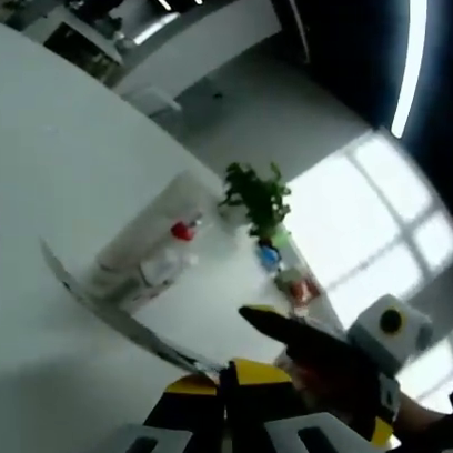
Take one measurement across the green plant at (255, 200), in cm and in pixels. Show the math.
Actual size: about 30.2 cm
Edges: (255, 171), (255, 235)
Size in the image = 235 - 171 = 64 px
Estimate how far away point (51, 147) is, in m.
0.316
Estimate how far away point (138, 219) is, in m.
0.236
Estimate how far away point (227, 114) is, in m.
2.839
